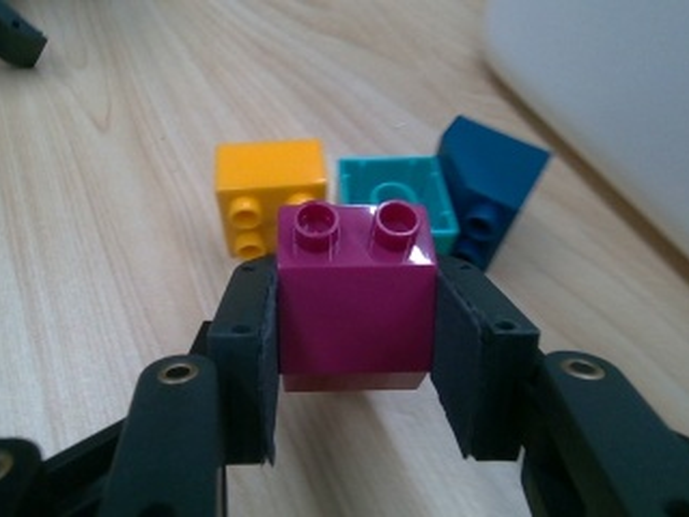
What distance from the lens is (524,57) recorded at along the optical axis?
7.33 inches

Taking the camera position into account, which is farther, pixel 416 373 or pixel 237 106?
pixel 237 106

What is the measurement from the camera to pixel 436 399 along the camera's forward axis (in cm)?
13.0

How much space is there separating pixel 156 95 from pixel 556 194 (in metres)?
0.168

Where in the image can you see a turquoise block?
(408, 194)

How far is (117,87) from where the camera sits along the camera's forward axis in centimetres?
19.9

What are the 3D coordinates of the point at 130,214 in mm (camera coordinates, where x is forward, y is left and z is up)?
(159, 75, 15)

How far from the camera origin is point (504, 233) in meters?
0.138

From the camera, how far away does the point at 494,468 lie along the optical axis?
4.74 inches

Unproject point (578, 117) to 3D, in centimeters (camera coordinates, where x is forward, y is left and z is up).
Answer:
(17.3, -8.3, 5.1)

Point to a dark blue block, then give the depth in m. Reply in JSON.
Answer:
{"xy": [491, 177], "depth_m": 0.136}

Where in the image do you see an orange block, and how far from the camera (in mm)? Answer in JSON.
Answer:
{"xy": [270, 194], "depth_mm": 132}

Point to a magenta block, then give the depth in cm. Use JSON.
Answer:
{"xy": [354, 294], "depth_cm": 8.5}

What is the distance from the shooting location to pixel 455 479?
0.118 m

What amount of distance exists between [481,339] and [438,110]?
0.505 ft

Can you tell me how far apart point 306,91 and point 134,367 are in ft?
0.448

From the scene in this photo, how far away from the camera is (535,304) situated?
15.0 cm

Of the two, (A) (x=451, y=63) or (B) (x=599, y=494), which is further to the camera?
(A) (x=451, y=63)

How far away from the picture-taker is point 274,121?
0.631 ft

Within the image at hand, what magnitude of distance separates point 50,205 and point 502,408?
16.0cm
